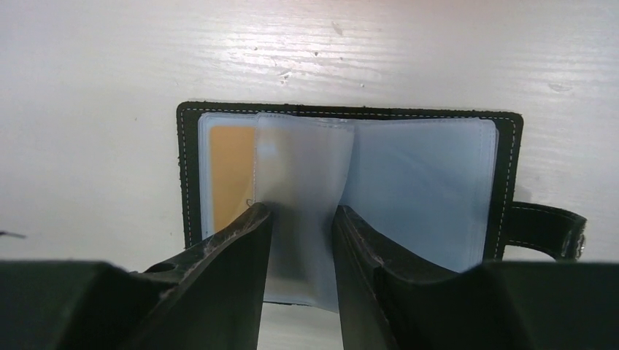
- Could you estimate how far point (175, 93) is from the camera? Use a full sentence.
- The camera sees point (175, 93) at a depth of 6.1 in.
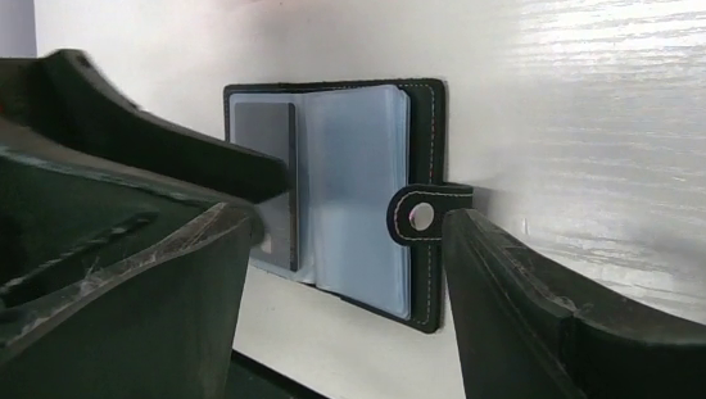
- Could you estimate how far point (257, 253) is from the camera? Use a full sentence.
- The camera sees point (257, 253) at a depth of 12.2 in.
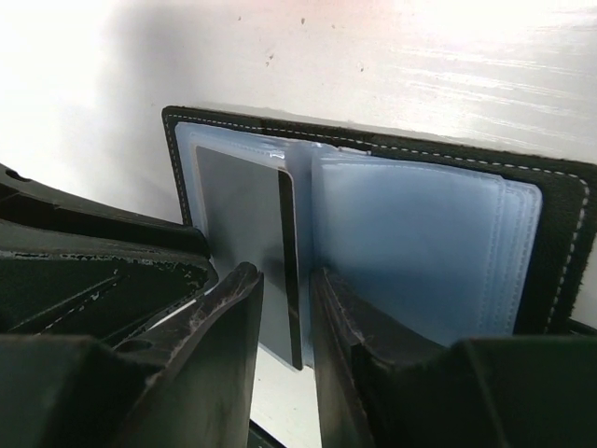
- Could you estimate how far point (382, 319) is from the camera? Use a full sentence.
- The camera sees point (382, 319) at a depth of 3.6 in.
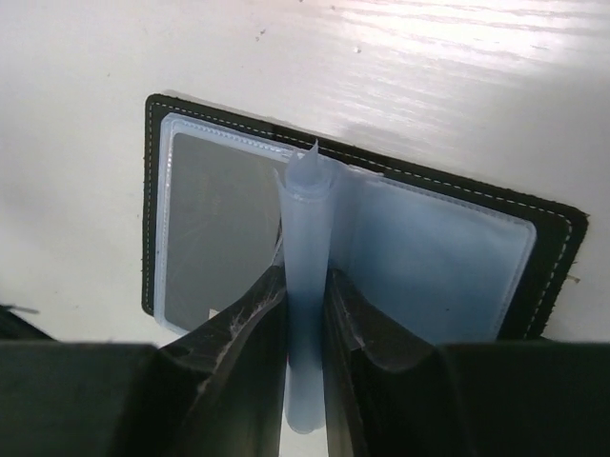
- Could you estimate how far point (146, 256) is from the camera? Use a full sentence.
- The camera sees point (146, 256) at a depth of 7.9 in.
